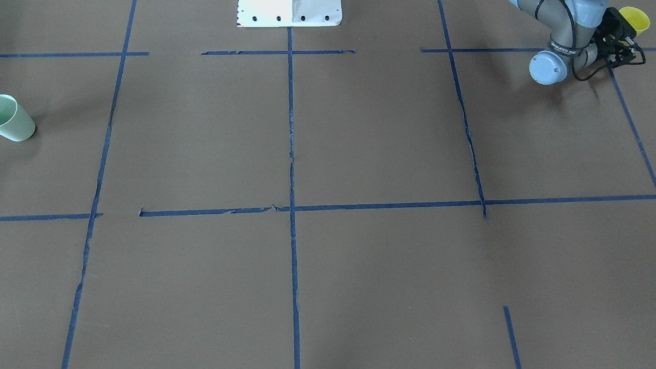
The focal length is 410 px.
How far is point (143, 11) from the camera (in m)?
1.024
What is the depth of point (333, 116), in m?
0.929
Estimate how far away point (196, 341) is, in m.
0.728
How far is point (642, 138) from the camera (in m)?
0.946
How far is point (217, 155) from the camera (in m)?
0.878
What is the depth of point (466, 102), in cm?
96.4
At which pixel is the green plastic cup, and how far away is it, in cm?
(2, 113), 85.0 cm
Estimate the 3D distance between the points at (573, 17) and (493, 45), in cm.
22.9
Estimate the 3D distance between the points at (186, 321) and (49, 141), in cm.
49.4
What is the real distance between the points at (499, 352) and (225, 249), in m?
0.541
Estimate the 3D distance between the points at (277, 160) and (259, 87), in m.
0.193
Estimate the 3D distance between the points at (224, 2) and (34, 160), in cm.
57.9
